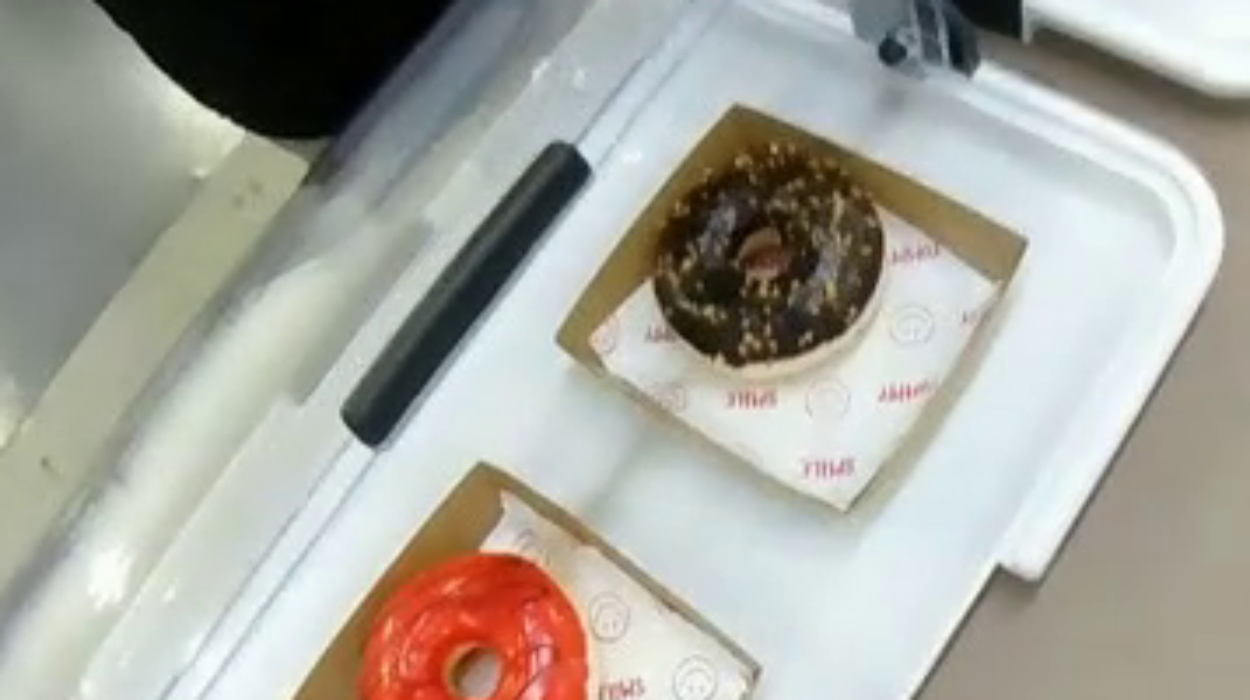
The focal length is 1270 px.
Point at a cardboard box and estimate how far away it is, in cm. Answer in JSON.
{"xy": [456, 533], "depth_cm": 46.3}
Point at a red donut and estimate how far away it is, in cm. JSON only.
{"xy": [484, 603], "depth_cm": 44.0}
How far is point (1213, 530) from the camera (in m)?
0.464
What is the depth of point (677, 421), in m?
0.481
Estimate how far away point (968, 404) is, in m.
0.479
